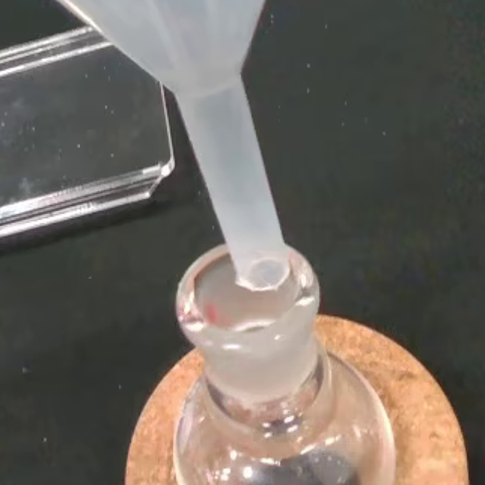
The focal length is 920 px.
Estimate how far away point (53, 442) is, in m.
0.265
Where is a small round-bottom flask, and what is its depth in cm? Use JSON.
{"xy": [283, 434], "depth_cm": 18.8}
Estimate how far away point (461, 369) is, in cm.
24.6
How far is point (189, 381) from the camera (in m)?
0.230
